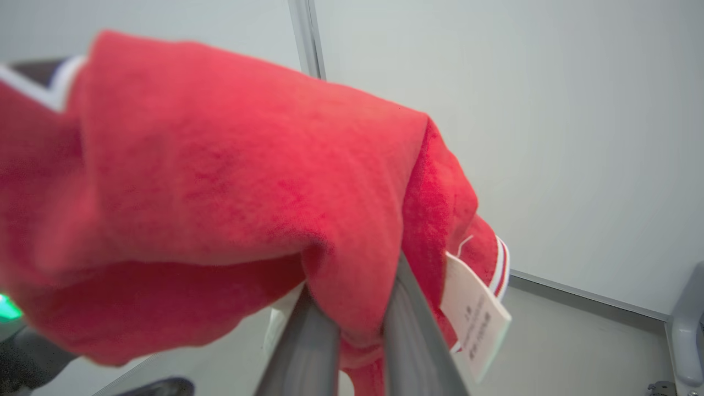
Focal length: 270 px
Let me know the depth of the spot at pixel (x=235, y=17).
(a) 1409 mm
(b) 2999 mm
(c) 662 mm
c
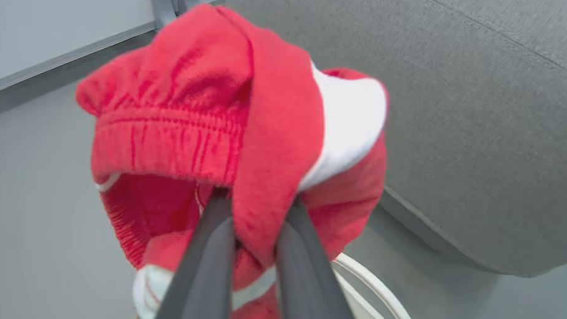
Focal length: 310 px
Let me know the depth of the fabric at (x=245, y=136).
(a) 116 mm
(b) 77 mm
b
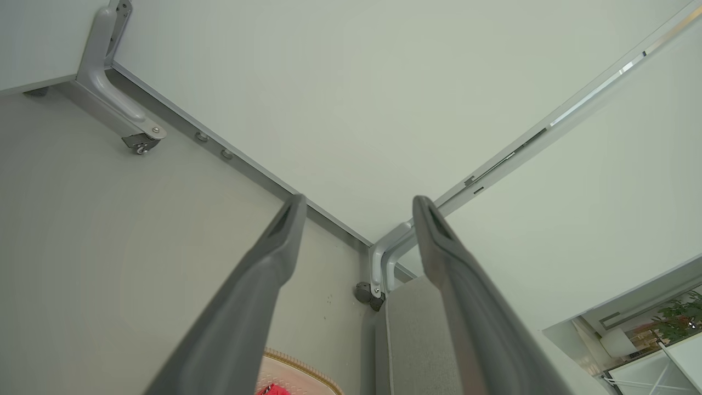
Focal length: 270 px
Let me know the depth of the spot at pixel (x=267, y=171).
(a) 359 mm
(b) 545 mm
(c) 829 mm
c
